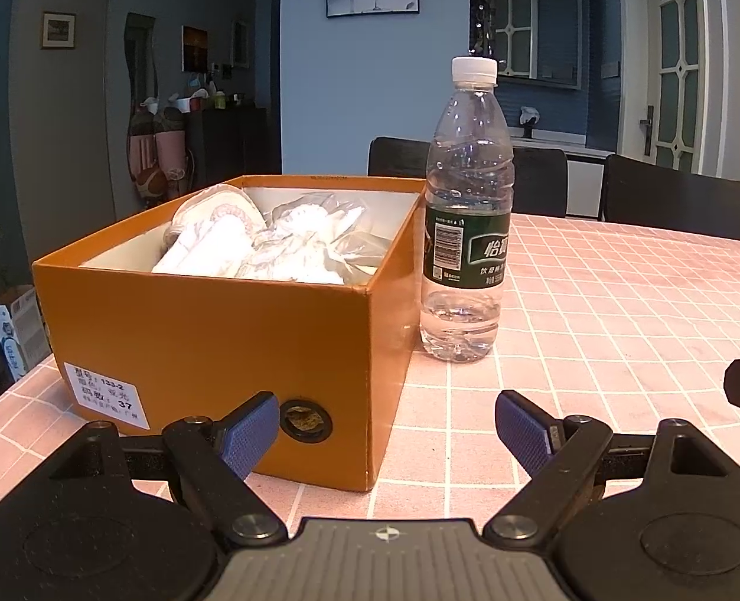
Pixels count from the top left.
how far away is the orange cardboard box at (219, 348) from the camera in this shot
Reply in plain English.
The estimated depth of the orange cardboard box at (219, 348) from the camera is 20 centimeters.
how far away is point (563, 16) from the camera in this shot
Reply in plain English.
The estimated depth of point (563, 16) from the camera is 194 centimeters.
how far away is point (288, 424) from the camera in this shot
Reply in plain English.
The estimated depth of point (288, 424) from the camera is 21 centimeters.
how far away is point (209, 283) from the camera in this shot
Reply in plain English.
The estimated depth of point (209, 283) from the camera is 18 centimeters.
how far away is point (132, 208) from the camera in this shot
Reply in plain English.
The estimated depth of point (132, 208) from the camera is 239 centimeters.
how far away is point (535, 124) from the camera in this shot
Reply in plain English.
The estimated depth of point (535, 124) from the camera is 221 centimeters.
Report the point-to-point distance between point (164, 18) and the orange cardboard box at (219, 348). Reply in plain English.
A straight line from point (164, 18) to the orange cardboard box at (219, 348) would be 297 centimeters long.
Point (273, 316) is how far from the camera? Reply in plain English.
By my estimate, point (273, 316) is 18 centimeters from the camera.
